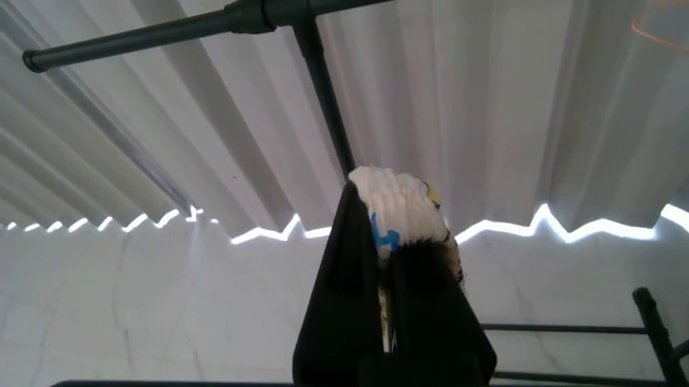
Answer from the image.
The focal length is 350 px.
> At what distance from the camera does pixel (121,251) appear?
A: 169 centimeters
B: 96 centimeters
A
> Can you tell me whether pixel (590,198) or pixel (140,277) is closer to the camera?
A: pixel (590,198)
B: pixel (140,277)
A
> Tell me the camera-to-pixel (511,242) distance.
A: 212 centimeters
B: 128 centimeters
B
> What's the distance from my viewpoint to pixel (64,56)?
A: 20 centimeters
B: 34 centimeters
B
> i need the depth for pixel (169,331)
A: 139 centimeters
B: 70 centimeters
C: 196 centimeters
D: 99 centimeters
A
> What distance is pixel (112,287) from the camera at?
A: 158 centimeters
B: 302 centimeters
A
